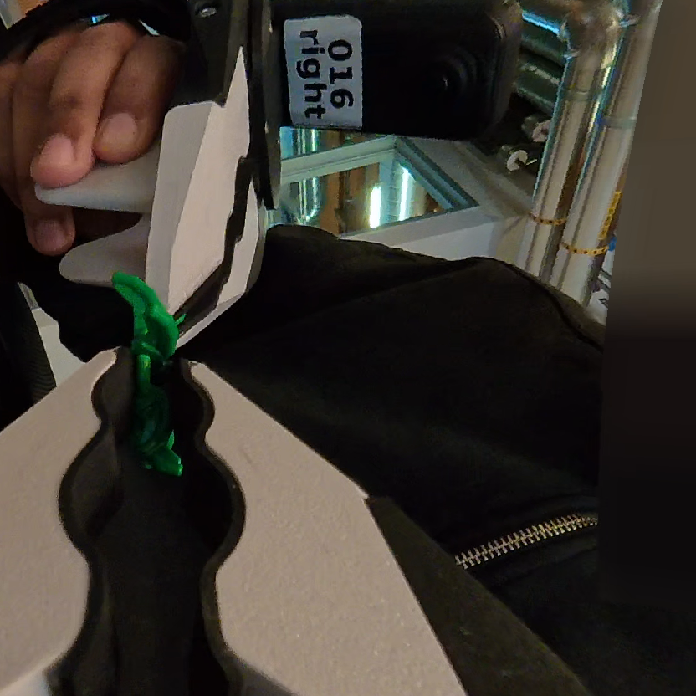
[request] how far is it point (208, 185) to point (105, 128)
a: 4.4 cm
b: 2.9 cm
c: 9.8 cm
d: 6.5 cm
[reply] a
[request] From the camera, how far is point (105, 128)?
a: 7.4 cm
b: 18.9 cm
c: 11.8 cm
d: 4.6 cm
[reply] b
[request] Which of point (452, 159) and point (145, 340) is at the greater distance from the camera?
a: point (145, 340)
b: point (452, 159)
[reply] b
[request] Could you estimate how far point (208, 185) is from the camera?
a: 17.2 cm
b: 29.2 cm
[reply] a
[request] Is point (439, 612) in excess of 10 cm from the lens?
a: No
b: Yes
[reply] a
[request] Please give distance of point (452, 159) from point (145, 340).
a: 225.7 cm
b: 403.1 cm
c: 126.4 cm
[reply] b
